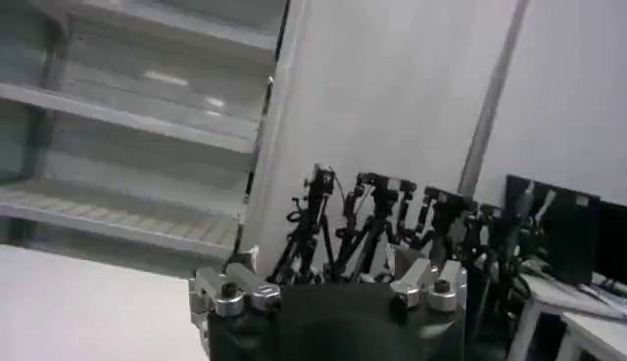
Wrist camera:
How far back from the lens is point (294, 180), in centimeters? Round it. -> Around 163 cm.
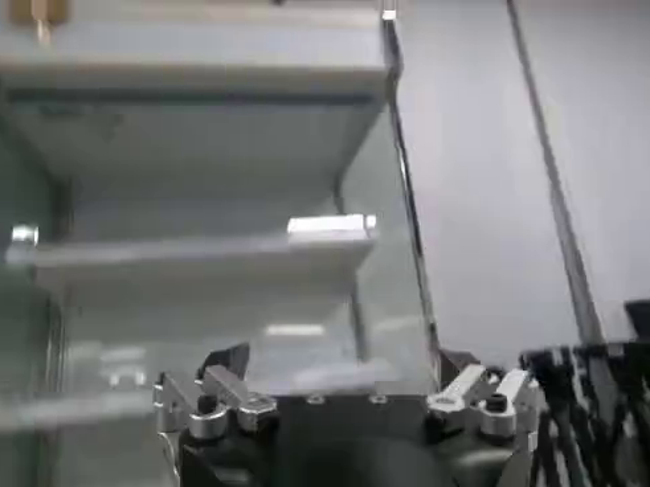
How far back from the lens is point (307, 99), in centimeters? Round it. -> Around 114 cm.
